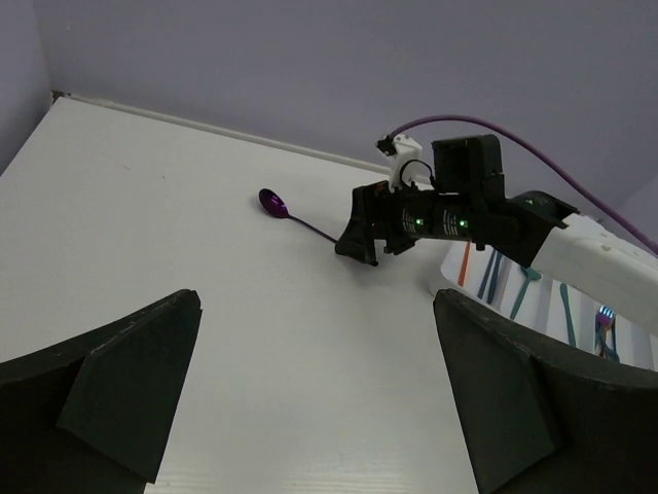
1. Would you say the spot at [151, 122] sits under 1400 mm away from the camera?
Yes.
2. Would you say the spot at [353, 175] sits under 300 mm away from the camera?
No.
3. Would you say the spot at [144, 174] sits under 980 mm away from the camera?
Yes.
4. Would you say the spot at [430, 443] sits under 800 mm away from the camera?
Yes.
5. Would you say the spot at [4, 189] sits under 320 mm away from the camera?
No.
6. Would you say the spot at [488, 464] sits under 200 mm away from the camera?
Yes.
